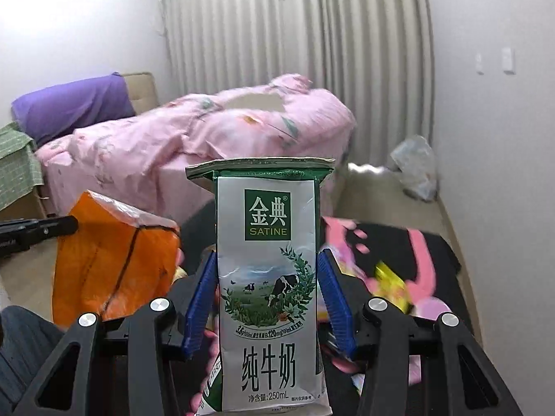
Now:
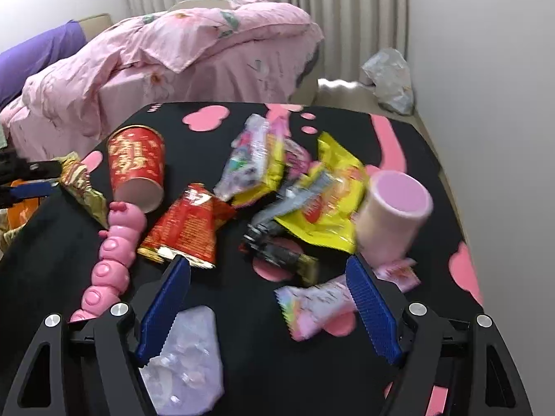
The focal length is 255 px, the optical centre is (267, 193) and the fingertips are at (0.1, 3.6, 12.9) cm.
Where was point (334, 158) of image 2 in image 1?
[388, 283]
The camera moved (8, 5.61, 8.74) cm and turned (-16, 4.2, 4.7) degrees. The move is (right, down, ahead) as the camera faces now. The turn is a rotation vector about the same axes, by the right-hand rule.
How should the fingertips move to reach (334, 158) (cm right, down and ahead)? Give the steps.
Match in image 1: (388, 283)
Lens distortion: too large to triangulate
Depth ≈ 25.9 cm
Right of the camera ≈ 7.0 cm
Down from the camera ≈ -3.7 cm
From the fingertips = (right, down, depth) − fingertips = (7.0, -3.7, 25.9) − (0.1, 3.6, 12.9) = (6.9, -7.3, 13.0) cm
Would closing now pinch that exact spot? no
